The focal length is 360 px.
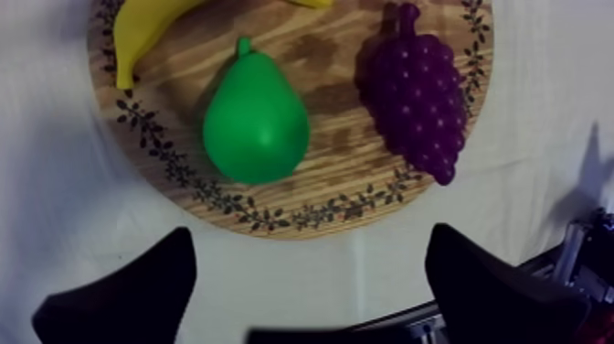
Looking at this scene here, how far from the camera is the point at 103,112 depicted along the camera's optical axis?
227 mm

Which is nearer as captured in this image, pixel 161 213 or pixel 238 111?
pixel 238 111

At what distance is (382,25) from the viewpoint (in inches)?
10.05

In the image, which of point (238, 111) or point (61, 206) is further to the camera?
point (61, 206)

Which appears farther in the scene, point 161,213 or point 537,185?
point 537,185

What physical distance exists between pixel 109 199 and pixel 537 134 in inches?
16.92

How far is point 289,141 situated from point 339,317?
22.0cm

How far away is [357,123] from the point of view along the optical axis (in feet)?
0.92

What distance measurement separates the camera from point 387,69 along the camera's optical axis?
0.24 meters

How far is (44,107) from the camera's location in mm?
219

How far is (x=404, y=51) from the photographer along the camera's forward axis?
229mm

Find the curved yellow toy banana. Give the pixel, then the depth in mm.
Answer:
(142, 33), 196 mm

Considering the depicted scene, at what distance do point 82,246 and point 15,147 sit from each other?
10.7cm

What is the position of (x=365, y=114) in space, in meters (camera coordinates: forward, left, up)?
(0.279, -0.047, 0.048)

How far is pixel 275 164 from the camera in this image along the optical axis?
0.22 m

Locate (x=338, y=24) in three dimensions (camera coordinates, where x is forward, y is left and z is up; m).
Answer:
(0.250, -0.024, 0.114)

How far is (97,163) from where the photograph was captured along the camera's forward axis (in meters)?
0.25

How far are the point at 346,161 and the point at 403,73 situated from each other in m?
0.09
